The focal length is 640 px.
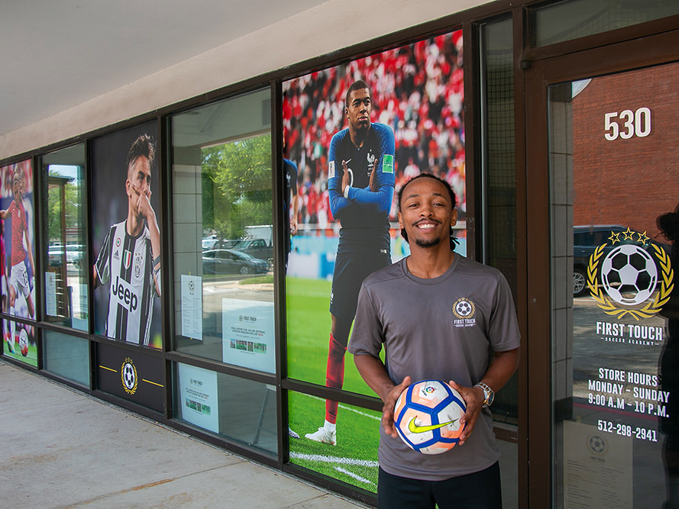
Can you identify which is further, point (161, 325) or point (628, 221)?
point (161, 325)

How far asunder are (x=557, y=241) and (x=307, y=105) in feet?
6.95

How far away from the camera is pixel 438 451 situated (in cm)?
201

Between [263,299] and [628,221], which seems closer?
[628,221]

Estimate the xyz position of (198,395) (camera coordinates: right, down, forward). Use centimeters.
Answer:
(-123, 124, 560)

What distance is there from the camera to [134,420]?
20.1 feet

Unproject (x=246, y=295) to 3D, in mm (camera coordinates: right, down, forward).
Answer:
(-734, 325, 5044)

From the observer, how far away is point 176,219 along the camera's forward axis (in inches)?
230

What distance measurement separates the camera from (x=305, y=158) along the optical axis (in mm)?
4469

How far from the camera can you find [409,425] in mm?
2028

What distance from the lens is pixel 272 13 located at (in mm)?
4395

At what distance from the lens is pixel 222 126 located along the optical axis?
17.4 ft

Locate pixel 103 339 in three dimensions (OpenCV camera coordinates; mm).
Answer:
(-2513, 911, 6839)

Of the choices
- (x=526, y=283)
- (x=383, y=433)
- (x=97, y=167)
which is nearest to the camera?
(x=383, y=433)

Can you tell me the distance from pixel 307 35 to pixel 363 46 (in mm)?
612

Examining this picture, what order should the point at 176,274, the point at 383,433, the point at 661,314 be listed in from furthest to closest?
the point at 176,274, the point at 661,314, the point at 383,433

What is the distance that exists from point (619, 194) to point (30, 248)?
25.8 feet

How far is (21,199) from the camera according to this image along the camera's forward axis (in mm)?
8751

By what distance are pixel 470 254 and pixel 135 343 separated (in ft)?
13.5

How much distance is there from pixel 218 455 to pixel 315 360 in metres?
1.33

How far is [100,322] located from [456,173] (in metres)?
4.92

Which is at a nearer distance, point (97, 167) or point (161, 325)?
point (161, 325)

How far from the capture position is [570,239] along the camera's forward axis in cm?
302
